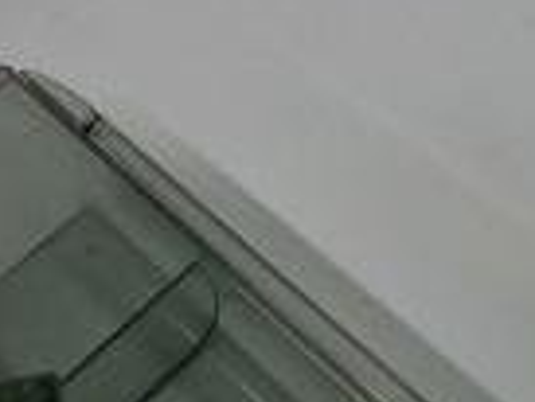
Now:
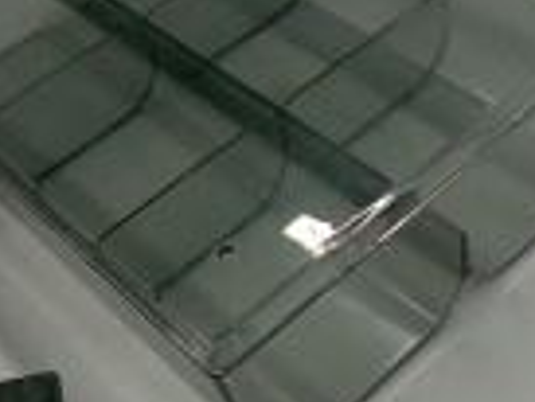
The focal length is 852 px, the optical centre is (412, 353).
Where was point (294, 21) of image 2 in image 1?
[204, 370]
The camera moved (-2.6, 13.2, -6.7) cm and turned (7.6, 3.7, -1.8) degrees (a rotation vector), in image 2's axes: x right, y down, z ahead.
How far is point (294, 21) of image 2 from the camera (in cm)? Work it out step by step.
In image 1: (204, 370)
Lens distortion: small
Corrected for the turn = (204, 370) rotated by (-7.6, -3.7, 1.8) degrees = (140, 478)
Disparity in y = 478 - 21 = 457 px
Pixels from centre = 478 - 353 = 125 px
Depth = (focal length × move down - pixels from centre × move ahead) / disparity = (852 × 13.2 - 125 × (-6.7)) / 457 = (11246.4 - (-837.5)) / 457 = 12083.9 / 457 = 26.4 cm
